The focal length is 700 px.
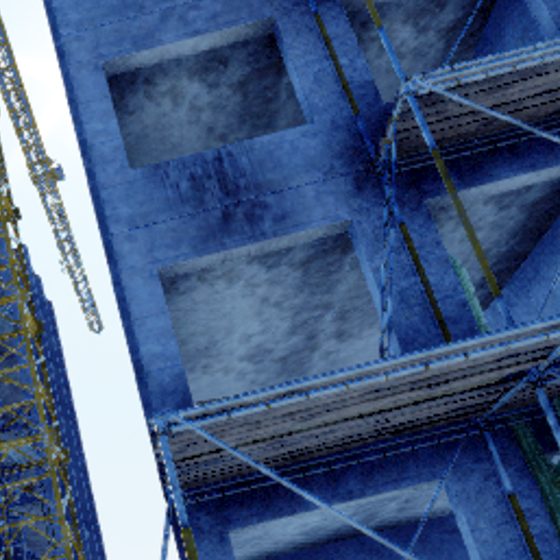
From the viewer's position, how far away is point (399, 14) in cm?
1463

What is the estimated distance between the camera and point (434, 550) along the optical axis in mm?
16405

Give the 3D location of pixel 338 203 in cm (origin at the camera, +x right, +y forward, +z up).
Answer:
(76, 1116, 100)

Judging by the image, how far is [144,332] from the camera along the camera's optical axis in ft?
32.4

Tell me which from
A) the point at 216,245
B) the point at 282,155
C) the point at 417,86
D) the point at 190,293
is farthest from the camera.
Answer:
the point at 190,293

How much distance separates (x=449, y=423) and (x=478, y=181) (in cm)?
378

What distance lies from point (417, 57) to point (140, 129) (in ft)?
18.2

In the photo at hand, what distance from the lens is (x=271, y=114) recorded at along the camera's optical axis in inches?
613

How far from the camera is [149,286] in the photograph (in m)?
10.2

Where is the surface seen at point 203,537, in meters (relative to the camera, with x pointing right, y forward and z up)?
(-0.94, 8.47, -3.27)

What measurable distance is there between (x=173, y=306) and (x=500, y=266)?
681cm

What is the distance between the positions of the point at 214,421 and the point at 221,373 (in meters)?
9.92

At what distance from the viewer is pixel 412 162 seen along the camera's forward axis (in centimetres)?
1161

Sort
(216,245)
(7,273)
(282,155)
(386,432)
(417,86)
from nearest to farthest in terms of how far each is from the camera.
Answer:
1. (386,432)
2. (417,86)
3. (216,245)
4. (282,155)
5. (7,273)

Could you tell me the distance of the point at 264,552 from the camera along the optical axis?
48.5 ft

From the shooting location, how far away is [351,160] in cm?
1157

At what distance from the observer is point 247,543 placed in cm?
1299

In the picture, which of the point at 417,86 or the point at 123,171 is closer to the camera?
the point at 417,86

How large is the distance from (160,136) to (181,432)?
9524 millimetres

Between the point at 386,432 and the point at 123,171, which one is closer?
the point at 386,432

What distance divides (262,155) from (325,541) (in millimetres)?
8950

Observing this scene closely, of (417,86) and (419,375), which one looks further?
(417,86)

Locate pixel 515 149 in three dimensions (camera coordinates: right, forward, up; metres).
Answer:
(3.27, 11.83, 1.71)
